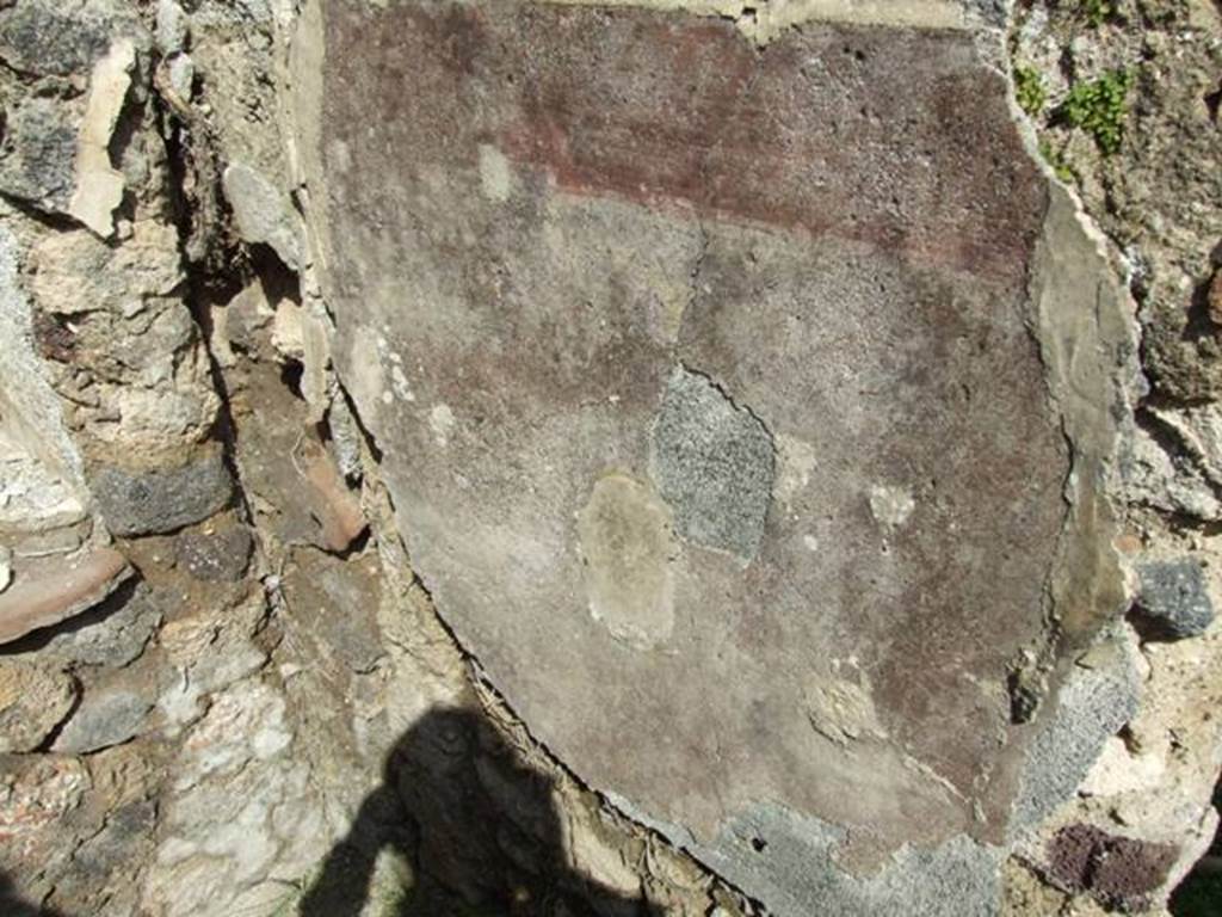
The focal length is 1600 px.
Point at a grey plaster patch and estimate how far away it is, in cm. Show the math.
Position in the image: (1078, 727)
Edge pixels: (1017, 830), (1127, 638)
Apparent size = √((1127 − 1017)² + (830 − 638)²) = 221 px
Real size ≈ 22.1 cm
Distance from the camera = focal length × real size / apparent size = 1600 × 22.1 / 221 = 160.0 cm
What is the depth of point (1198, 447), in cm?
148.5
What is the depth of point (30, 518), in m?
2.205
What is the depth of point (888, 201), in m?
1.479
